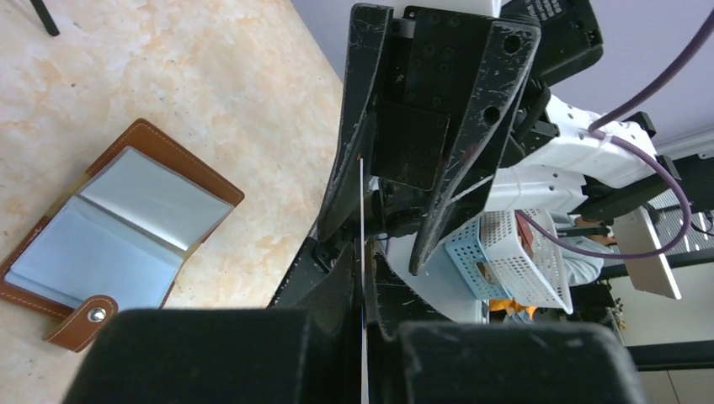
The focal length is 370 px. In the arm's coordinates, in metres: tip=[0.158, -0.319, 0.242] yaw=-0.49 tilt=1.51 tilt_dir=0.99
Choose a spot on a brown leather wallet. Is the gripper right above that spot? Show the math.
Brown leather wallet: pixel (70, 334)
Going straight down, the gripper lands at: (116, 335)
Gap right in the picture ≈ -0.033 m
Gap up in the picture ≈ -0.010 m
Picture right, in the arm's axes = (cos(yaw), sin(yaw)) = (cos(-0.49), sin(-0.49)) = (0.882, -0.471)
Picture up, in the arm's axes = (-sin(yaw), cos(yaw)) = (0.471, 0.882)
Move = gap right × picture right + gap up × picture up = -0.033 × (0.882, -0.471) + (-0.010) × (0.471, 0.882) = (-0.034, 0.007) m
Goal = tip + move = (0.158, -0.319) + (-0.034, 0.007) = (0.124, -0.312) m
Length of the move = √((-0.034)² + 0.007²) = 0.035 m
Lined up (within 0.02 m)? 0.035 ≥ 0.02, so no
